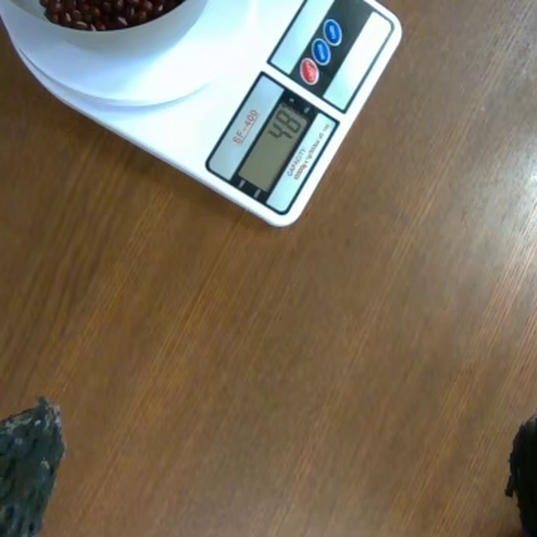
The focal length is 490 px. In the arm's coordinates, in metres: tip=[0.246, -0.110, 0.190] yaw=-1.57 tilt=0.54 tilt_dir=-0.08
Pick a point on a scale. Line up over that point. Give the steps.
Scale: at (231, 94)
Where the gripper would land: (275, 351)
Gap right in the image: about -0.028 m
Gap up in the image: about 0.150 m
Image right, in the arm's axes = (cos(yaw), sin(yaw)) = (cos(-1.57), sin(-1.57)) = (0.001, -1.000)
Image up, in the arm's axes = (-sin(yaw), cos(yaw)) = (1.000, 0.001)
Move = gap right * image right + gap up * image up = -0.028 * (0.001, -1.000) + 0.150 * (1.000, 0.001) = (0.150, 0.028) m
New position = tip + move = (0.246, -0.110) + (0.150, 0.028) = (0.396, -0.082) m
Length of the move = sqrt(0.150^2 + 0.028^2) = 0.153 m
Lined up before moving (within 0.02 m)? 0.153 >= 0.02, so no
